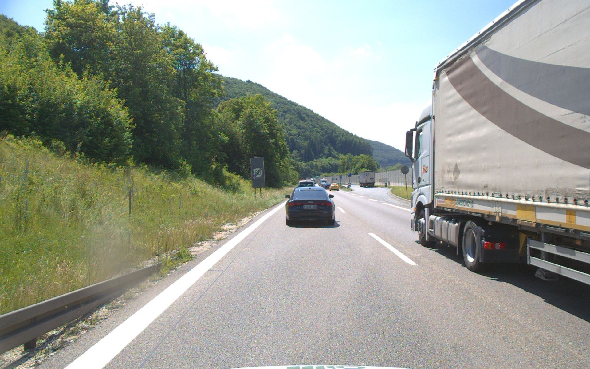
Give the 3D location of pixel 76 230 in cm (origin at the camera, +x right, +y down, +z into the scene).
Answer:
(-577, 120, 1281)

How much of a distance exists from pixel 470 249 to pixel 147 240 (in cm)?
746

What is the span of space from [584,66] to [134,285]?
663 cm

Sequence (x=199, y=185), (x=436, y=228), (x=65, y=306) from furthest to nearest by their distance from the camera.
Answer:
(x=199, y=185) > (x=436, y=228) > (x=65, y=306)

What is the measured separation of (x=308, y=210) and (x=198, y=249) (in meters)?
6.23

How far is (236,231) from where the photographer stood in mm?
16883

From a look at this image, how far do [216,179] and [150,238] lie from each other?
100 feet

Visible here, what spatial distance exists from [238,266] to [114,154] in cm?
2053

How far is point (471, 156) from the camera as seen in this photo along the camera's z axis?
8949 millimetres

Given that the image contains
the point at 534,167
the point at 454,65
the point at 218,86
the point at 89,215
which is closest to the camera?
the point at 534,167

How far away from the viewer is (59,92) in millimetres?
25994

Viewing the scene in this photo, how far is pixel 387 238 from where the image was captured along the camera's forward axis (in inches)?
571

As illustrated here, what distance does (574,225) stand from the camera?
19.5ft

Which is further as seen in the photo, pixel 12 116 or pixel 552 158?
pixel 12 116

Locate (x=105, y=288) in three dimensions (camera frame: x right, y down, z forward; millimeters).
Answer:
(-2505, 1317, 6389)

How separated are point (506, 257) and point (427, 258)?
2672 mm

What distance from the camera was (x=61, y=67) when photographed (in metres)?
29.9

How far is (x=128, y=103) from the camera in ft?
117

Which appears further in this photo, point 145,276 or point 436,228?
point 436,228

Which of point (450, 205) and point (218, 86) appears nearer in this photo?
point (450, 205)

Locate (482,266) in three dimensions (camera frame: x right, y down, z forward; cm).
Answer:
(320, 142, 870)

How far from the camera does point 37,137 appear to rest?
24134mm

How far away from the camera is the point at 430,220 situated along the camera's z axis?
12172mm
